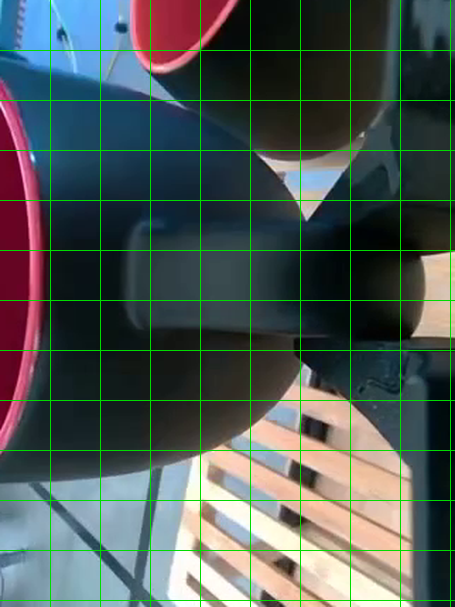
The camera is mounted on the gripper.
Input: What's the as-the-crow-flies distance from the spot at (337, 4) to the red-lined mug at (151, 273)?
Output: Straight line: 14.3cm.
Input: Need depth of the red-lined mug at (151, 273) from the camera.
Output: Maybe 7.9cm.
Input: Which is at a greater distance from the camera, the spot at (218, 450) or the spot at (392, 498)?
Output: The spot at (218, 450), by depth.
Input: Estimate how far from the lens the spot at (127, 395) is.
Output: Estimated at 8.4cm.
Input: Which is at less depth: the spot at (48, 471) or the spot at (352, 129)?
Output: The spot at (48, 471) is nearer the lens.
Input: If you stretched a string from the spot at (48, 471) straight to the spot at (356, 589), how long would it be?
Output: My estimate is 19.8cm.
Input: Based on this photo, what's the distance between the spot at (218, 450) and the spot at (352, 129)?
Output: About 20.6cm apart.
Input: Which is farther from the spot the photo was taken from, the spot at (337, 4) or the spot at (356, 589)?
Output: I'd go with the spot at (356, 589).
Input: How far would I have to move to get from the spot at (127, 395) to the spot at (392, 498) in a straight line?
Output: Just about 17.8cm.
